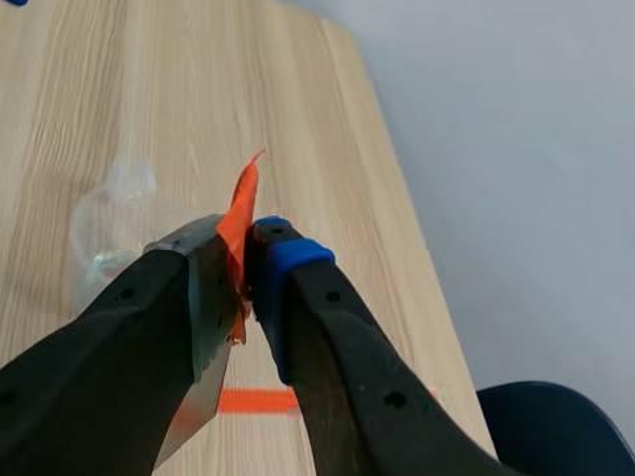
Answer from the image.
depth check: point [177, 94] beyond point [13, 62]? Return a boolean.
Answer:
true
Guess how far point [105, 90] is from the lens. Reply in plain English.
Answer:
54.2 centimeters or so.
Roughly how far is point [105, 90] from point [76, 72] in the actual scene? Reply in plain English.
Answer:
The distance is about 3.5 centimeters.
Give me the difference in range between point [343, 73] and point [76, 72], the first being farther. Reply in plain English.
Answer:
Estimated 28.9 centimeters.
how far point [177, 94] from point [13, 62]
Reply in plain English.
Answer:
roughly 17.3 centimeters
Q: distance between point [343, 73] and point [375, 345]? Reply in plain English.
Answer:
~79.7 centimeters
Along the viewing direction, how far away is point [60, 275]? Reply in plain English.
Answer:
41.0 centimeters, roughly.
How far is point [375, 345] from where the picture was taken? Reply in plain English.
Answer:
I'd estimate 7.6 centimeters.
